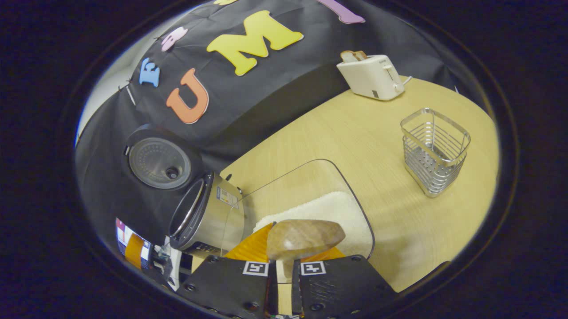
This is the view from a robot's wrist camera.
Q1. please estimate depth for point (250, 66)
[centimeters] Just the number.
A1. 45.9

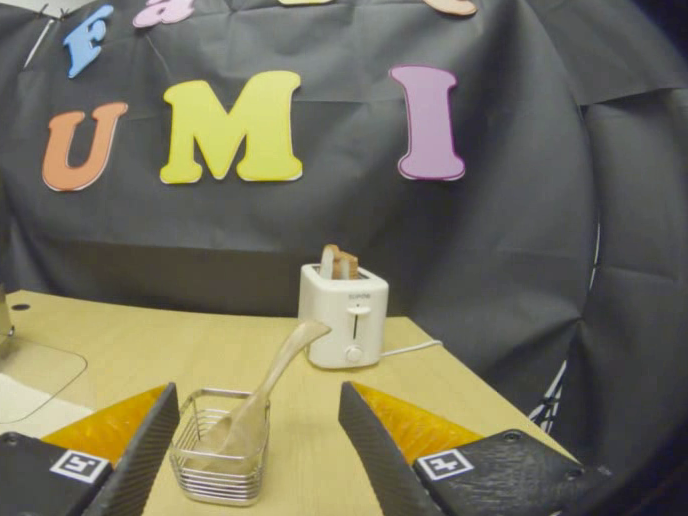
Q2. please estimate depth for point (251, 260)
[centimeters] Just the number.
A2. 73.4

